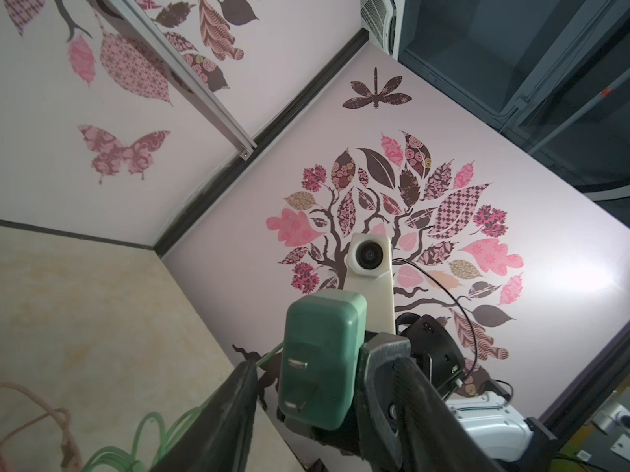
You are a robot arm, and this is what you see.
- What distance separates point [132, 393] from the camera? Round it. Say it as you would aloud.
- forty-five centimetres
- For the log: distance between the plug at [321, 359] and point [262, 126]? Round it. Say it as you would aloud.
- eighty-five centimetres
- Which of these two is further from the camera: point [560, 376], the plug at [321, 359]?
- point [560, 376]
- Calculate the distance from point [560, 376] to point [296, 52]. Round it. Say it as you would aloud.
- one hundred two centimetres
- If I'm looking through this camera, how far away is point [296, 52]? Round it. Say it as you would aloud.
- seventy-three centimetres
